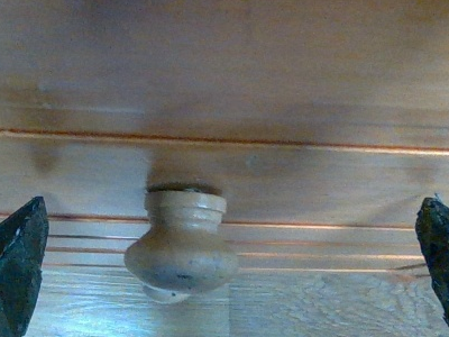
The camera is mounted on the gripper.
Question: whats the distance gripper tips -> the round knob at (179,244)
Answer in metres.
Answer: 0.014

